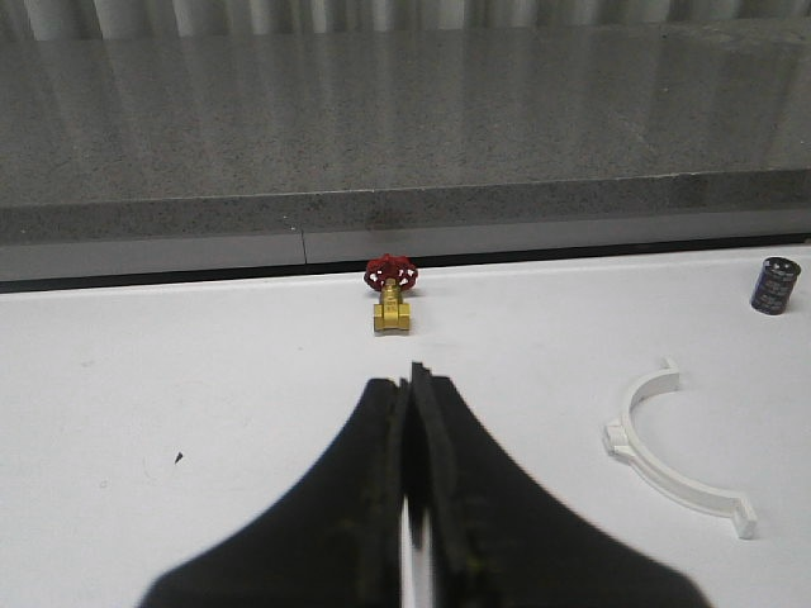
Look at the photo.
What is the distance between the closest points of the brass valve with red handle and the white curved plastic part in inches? 7.4 inches
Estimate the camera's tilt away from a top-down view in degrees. 53 degrees
